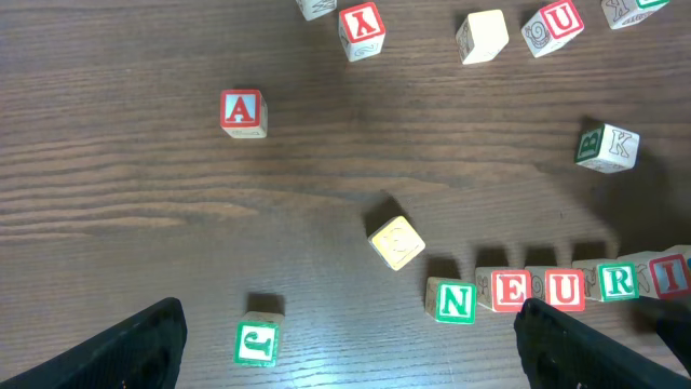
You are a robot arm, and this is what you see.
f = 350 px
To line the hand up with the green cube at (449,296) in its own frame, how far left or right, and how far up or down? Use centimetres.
Right 7.5 centimetres / down 10.8 centimetres.

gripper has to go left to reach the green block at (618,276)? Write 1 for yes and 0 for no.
0

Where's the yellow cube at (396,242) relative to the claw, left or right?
Right.

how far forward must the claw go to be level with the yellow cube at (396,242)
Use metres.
0.148 metres.

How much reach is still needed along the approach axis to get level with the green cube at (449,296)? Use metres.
0.128 metres.

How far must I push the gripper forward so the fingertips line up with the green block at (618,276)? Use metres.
0.136 metres.

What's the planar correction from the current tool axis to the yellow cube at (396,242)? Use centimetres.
Right 3.6 centimetres / down 7.4 centimetres.

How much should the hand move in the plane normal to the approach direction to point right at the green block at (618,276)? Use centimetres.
Right 20.2 centimetres / down 9.6 centimetres.

